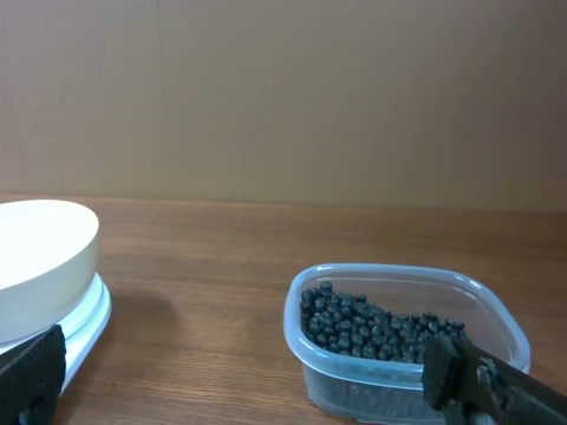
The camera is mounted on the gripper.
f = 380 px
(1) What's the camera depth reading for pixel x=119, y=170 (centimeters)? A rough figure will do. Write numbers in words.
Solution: sixty-three centimetres
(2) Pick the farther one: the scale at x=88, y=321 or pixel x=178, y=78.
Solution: pixel x=178, y=78
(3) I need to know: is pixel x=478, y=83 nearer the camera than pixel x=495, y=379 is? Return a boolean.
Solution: false
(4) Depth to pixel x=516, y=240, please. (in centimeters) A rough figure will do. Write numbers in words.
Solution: fifty-four centimetres
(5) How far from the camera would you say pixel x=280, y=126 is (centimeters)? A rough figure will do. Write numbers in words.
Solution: fifty-eight centimetres
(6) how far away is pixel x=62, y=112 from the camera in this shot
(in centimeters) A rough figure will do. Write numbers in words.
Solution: fifty-nine centimetres
